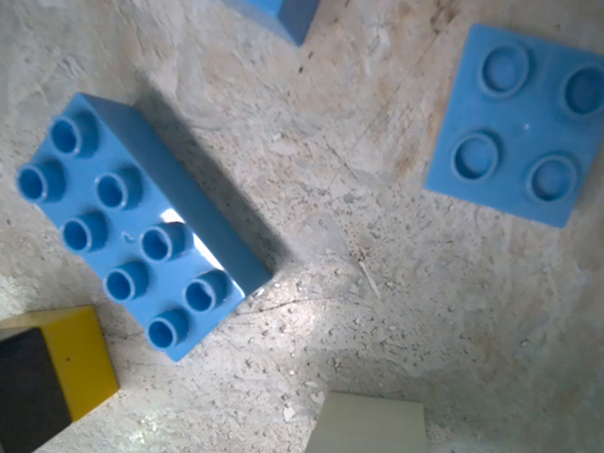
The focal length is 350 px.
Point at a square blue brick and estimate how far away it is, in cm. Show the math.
Position in the image: (535, 94)
Edges: (449, 102), (599, 146)
Size in pixels = √((599 − 449)² + (146 − 102)²) = 156 px
Physical size ≈ 3.2 cm
Distance from the camera = focal length × physical size ÷ size in pixels = 350 × 3.2 ÷ 156 = 7.2 cm
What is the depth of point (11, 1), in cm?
9.8
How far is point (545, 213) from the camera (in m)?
0.078
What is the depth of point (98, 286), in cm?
11.8
